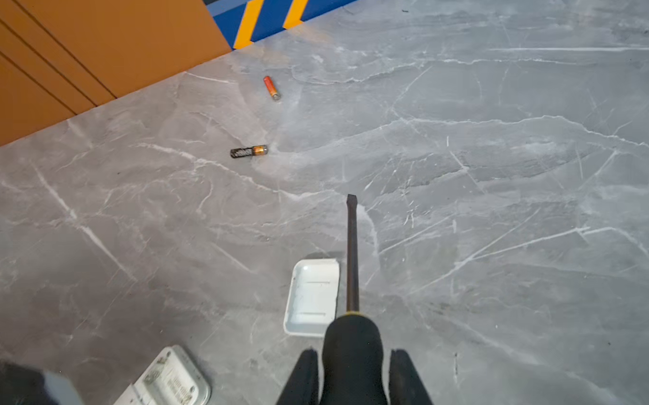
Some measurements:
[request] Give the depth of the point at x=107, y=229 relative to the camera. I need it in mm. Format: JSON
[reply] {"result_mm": 392}
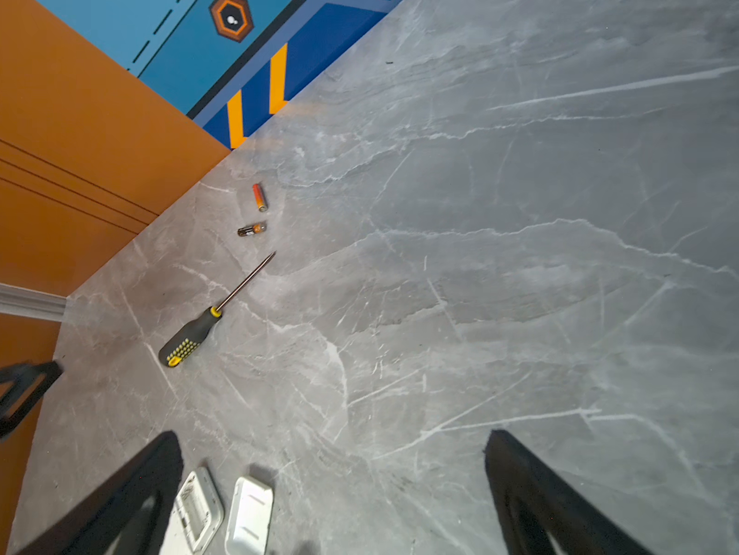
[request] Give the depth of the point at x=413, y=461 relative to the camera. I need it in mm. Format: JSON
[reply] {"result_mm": 217}
